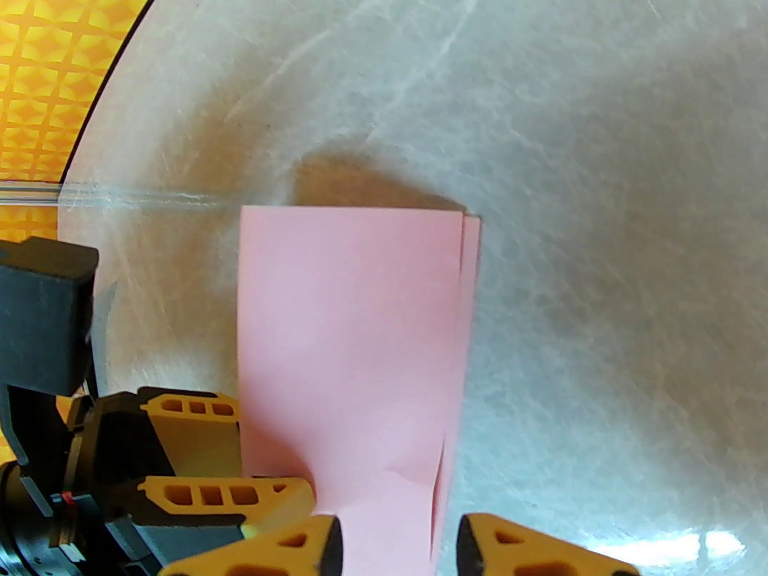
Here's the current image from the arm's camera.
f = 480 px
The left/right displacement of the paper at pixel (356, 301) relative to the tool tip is 1.4 centimeters to the left.
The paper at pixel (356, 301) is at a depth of 15.9 centimeters.
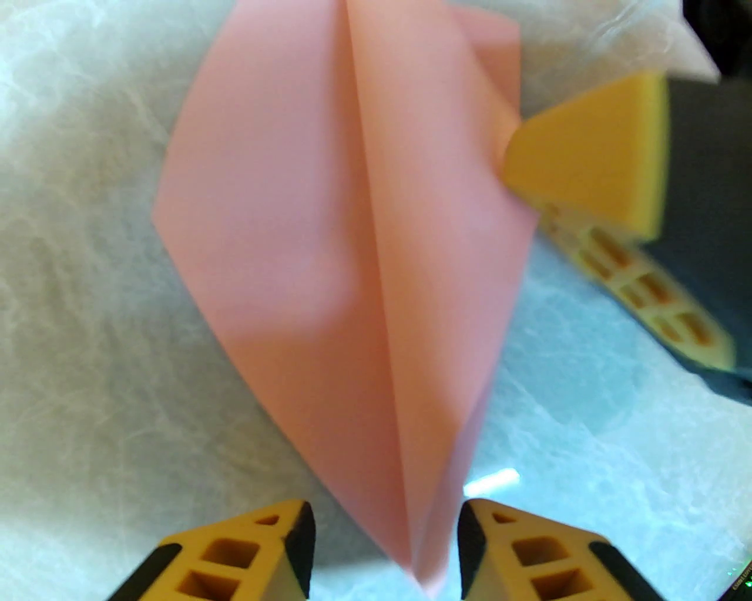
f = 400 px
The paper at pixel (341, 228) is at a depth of 9.9 centimeters.
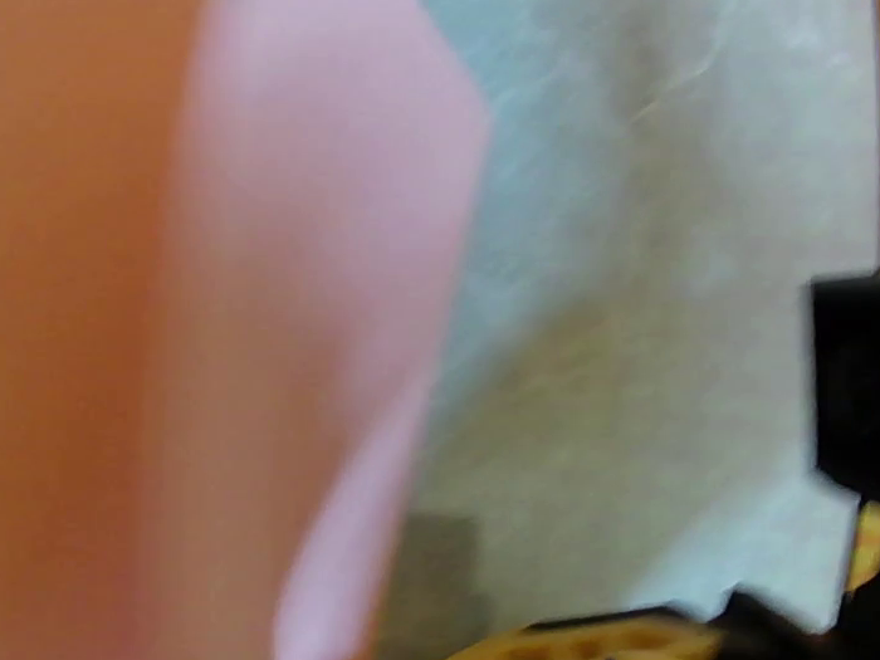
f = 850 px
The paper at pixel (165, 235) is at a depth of 10.6 centimeters.
